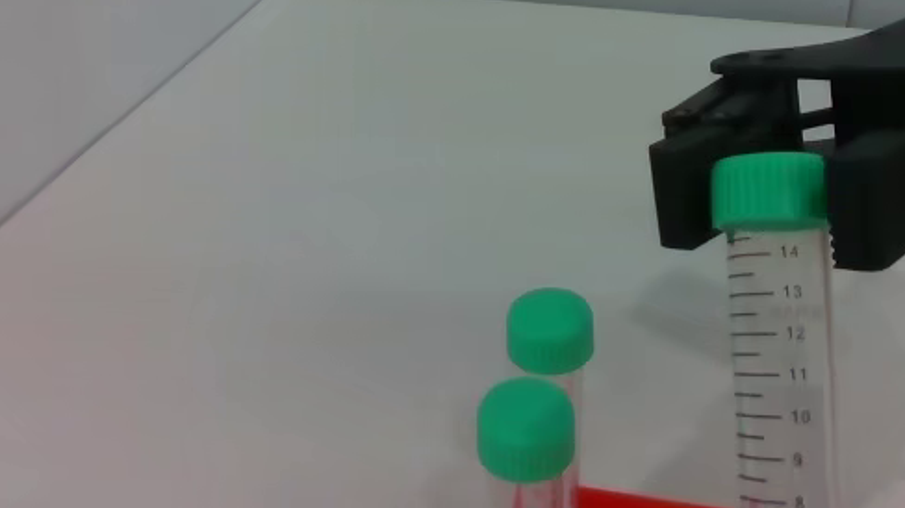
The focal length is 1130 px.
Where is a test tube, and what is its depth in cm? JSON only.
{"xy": [523, 414], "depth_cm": 23.9}
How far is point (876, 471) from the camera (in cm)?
39.5
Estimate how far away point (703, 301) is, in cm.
48.1
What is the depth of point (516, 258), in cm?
50.6
